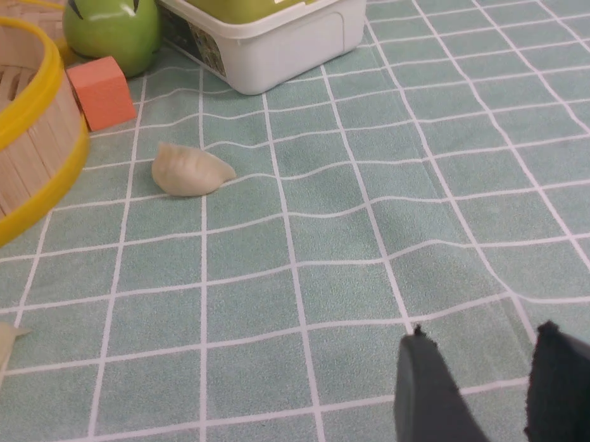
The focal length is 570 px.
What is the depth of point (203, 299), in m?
0.293
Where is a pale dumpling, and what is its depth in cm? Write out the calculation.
Pixel: (189, 172)
Endpoints: (152, 166), (230, 179)
Size in the image = √((230 - 152)² + (179 - 166)²) = 79 px
True size ≈ 4.9 cm
Distance = focal length × true size / size in the image = 570 × 4.9 / 79 = 35.4 cm
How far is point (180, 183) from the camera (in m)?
0.348
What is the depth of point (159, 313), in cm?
29.0
